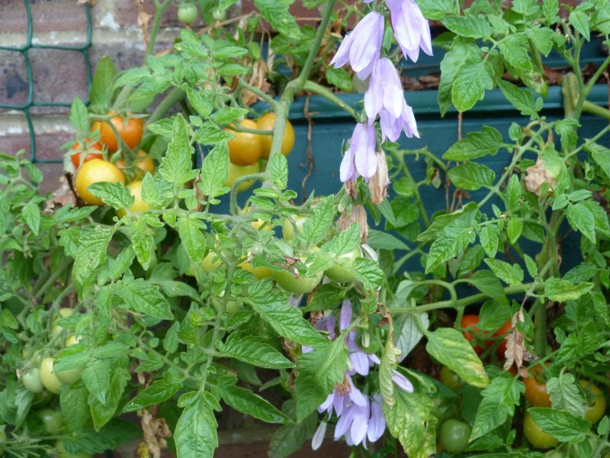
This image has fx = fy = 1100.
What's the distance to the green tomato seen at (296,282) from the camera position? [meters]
approximately 1.055 m
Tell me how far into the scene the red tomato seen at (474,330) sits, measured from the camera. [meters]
approximately 1.267 m
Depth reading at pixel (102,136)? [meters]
approximately 1.336 m
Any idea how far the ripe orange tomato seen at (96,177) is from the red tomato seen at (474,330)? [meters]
approximately 0.473 m
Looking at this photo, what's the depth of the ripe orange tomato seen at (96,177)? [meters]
approximately 1.272 m
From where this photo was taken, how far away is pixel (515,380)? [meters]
approximately 1.142 m
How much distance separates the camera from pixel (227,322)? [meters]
approximately 1.056 m
